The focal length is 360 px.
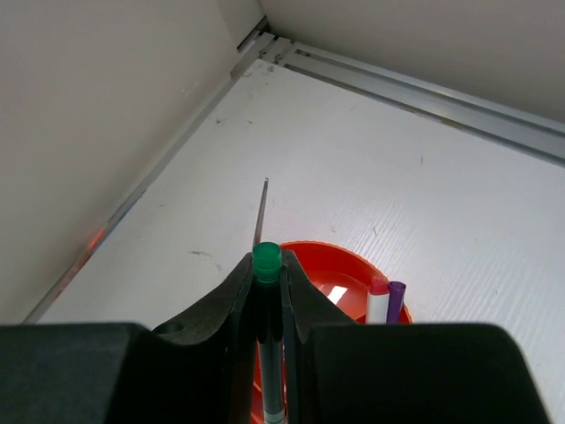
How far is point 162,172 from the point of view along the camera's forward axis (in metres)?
0.456

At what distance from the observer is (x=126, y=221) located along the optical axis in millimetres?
436

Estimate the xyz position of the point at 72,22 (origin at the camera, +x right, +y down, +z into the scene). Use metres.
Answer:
(-0.195, -0.176, 0.328)

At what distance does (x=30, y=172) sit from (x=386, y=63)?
0.430 metres

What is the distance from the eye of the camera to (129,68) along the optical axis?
15.46 inches

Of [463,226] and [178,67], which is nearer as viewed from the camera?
[463,226]

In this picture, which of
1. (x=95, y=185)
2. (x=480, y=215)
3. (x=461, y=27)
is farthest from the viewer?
(x=95, y=185)

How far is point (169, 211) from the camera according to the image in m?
0.426

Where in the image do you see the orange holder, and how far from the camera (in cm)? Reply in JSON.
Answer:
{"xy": [311, 255], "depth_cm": 27.1}

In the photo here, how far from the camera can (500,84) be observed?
382 millimetres

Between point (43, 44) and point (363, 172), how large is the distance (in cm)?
32.9

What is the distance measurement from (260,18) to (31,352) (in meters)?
0.583

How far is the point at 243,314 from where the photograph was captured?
90 mm

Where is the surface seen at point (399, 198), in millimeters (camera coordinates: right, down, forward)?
(119, -14, 359)

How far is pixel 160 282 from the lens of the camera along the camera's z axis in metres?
0.387

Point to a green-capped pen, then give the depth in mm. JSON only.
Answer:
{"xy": [267, 262], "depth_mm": 124}

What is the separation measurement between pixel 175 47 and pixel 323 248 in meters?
0.324

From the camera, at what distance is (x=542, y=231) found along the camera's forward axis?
1.023 ft

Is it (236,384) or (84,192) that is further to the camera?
(84,192)
